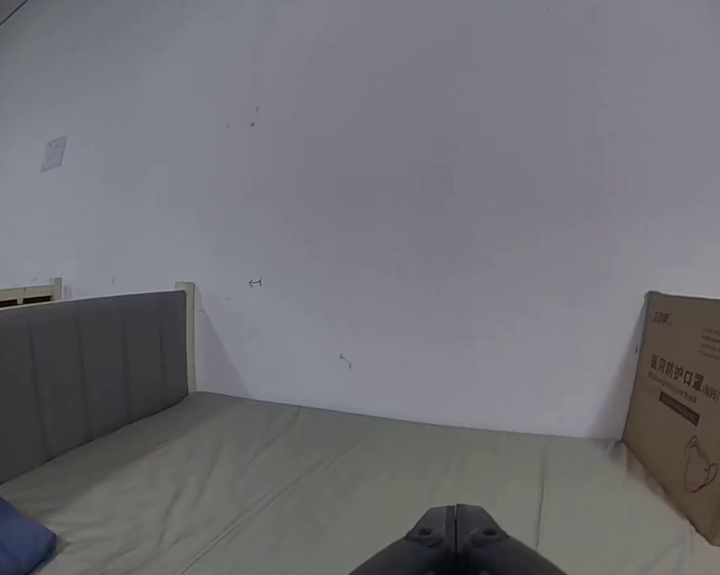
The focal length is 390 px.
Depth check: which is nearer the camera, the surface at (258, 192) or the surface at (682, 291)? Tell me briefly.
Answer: That's the surface at (682, 291).
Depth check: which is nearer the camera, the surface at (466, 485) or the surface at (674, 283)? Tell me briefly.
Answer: That's the surface at (466, 485).
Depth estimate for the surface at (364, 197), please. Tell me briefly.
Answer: 118.5 cm.
